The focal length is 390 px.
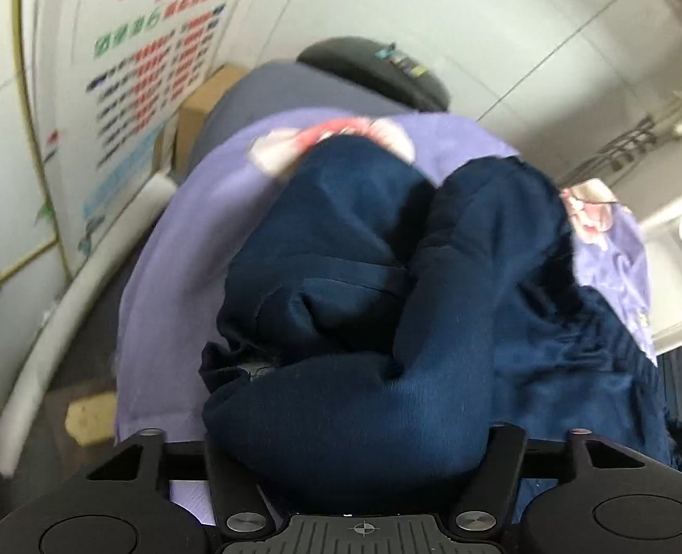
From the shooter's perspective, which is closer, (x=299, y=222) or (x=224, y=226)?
(x=299, y=222)

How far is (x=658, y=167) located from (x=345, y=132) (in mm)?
643

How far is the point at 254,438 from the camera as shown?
7.8cm

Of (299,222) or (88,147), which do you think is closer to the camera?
(299,222)

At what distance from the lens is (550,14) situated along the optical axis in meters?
0.608

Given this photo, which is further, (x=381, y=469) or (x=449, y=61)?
(x=449, y=61)

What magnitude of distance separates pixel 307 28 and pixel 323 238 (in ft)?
2.970

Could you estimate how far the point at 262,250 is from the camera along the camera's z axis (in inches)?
5.57

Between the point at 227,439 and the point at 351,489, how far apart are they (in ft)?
0.099

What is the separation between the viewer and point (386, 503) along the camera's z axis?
0.075 m

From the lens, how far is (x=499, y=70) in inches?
30.03

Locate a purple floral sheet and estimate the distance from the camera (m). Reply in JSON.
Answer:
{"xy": [173, 253], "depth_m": 0.201}

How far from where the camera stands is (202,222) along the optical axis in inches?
8.07

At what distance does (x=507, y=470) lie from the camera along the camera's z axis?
71 millimetres

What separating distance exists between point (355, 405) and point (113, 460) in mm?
62

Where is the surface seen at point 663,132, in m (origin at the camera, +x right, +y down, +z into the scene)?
(0.641, -0.319, 0.533)

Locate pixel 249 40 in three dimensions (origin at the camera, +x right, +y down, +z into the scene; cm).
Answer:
(-24.5, -63.0, 85.9)

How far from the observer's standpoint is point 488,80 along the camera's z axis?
792mm

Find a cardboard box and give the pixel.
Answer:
(205, 107)

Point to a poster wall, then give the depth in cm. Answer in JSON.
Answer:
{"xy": [147, 55], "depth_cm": 51.2}

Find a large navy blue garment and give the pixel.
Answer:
[398, 284]
